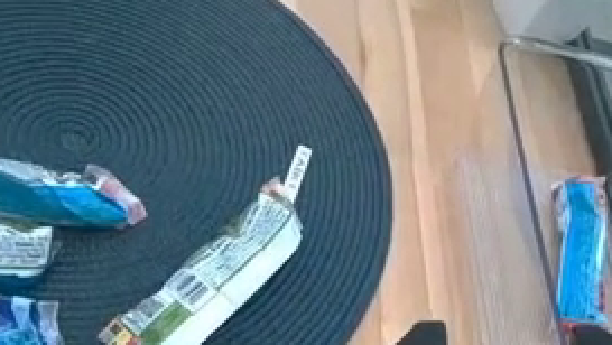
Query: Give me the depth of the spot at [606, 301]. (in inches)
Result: 18.4 in.
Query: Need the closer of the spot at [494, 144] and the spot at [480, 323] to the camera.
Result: The spot at [480, 323].
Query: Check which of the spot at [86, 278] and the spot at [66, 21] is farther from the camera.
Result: The spot at [66, 21].
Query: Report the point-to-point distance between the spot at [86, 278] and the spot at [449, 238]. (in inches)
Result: 8.7 in.
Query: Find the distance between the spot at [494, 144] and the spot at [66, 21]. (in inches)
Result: 11.8 in.
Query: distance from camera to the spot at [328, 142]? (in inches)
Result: 19.3 in.
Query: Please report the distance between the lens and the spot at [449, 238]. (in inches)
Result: 18.6 in.
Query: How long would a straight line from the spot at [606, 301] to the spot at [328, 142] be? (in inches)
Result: 8.6 in.
